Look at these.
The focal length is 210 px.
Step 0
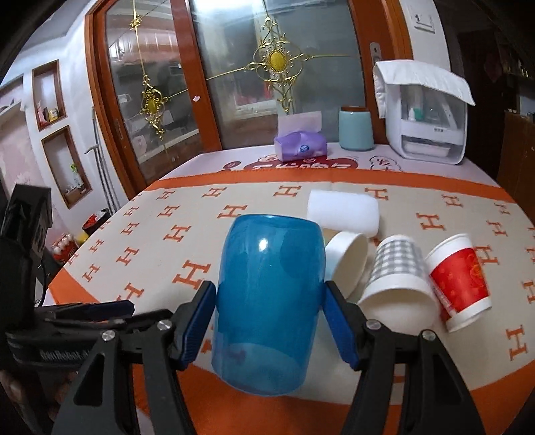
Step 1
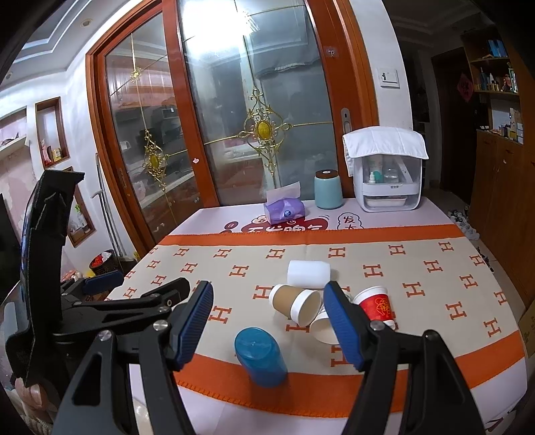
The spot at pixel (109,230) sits 124.7 centimeters from the camera.
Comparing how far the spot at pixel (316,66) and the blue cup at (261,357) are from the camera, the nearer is the blue cup at (261,357).
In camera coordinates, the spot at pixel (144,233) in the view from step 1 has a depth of 131.3 centimeters.
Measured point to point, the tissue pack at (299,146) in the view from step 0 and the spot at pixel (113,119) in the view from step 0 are 121.1 centimeters apart.
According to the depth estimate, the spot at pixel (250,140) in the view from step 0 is 77.5 centimeters from the camera.
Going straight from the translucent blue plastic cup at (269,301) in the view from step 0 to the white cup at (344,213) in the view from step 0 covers 16.8 centimeters.
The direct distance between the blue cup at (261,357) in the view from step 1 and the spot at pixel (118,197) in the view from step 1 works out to 143.9 centimeters.
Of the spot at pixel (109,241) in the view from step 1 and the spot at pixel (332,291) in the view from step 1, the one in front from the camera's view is the spot at pixel (332,291) in the view from step 1.
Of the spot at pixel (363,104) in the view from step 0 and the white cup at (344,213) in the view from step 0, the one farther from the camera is the spot at pixel (363,104) in the view from step 0.
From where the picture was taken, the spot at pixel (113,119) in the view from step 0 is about 86.1 centimeters away.
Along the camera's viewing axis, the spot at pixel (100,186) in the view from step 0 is 113.7 centimeters out.
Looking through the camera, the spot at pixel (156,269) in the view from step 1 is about 60.1 centimeters away.
